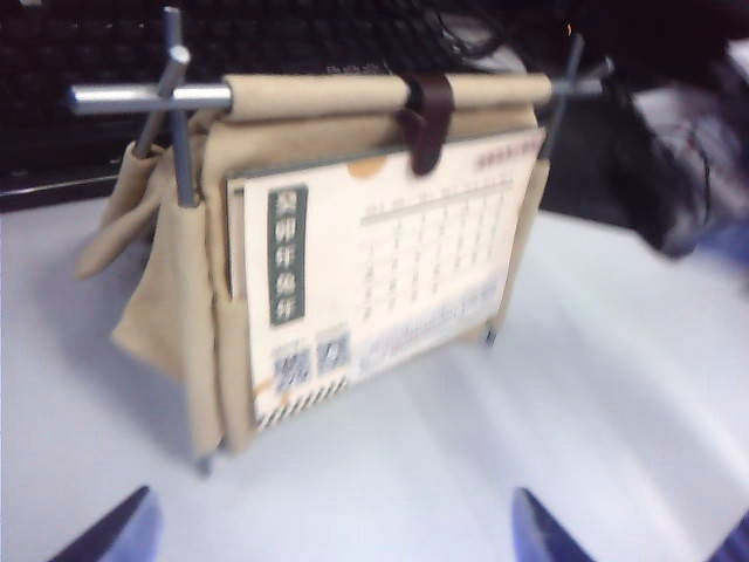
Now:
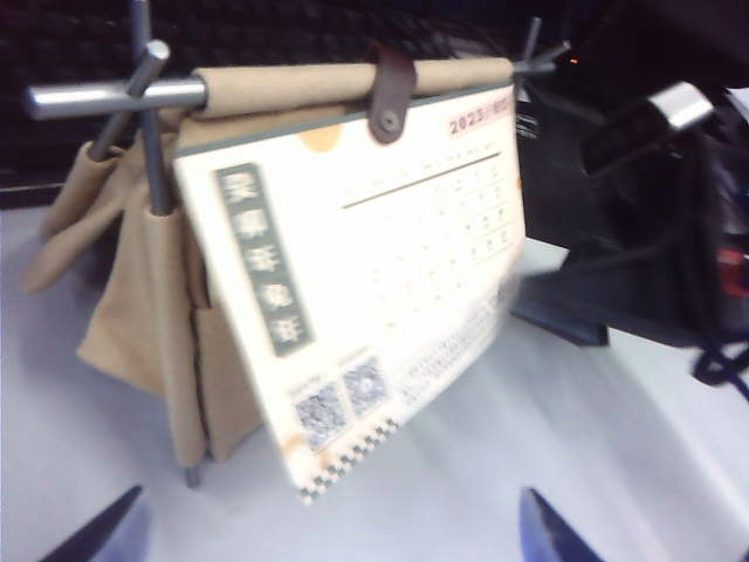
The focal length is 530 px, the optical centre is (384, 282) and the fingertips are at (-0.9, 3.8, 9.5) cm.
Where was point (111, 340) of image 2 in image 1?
[141, 324]
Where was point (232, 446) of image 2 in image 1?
[245, 428]
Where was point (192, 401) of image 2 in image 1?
[208, 380]
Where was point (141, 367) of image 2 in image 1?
[165, 348]
